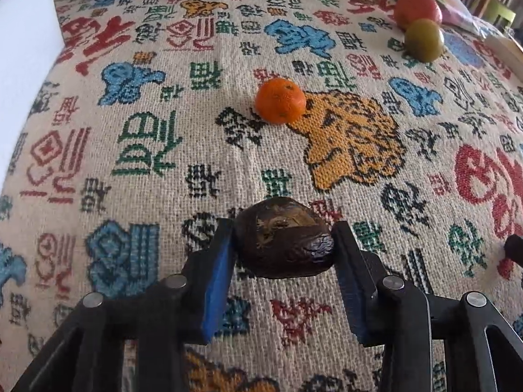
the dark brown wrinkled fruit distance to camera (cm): 10.1
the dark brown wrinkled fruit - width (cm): 3.4
